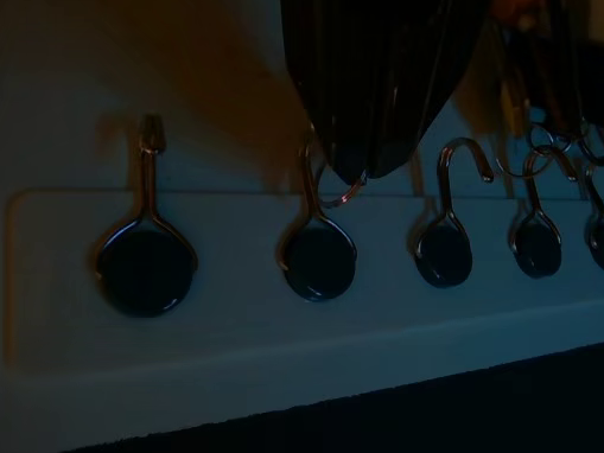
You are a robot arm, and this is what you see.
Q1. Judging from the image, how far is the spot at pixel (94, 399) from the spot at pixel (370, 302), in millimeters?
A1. 71 millimeters

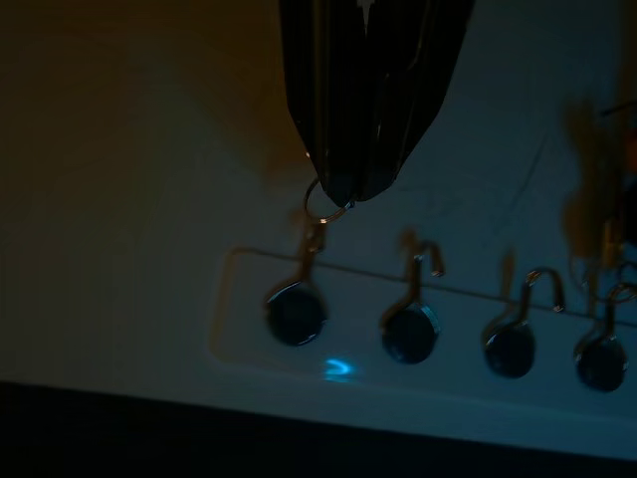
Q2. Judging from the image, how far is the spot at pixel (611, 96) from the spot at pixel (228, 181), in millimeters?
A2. 179 millimeters

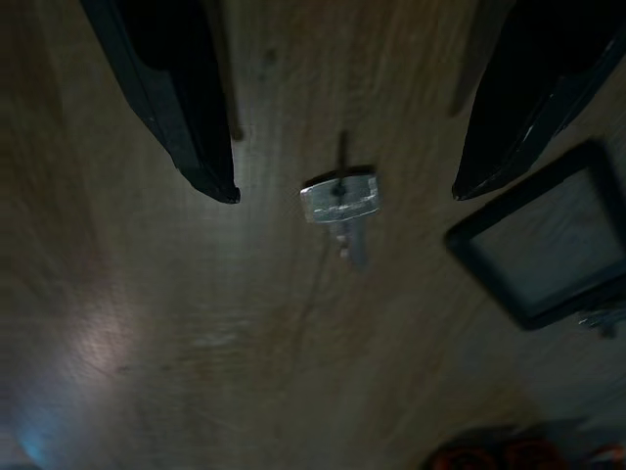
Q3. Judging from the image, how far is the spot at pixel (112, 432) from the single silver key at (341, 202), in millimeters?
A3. 259 millimeters

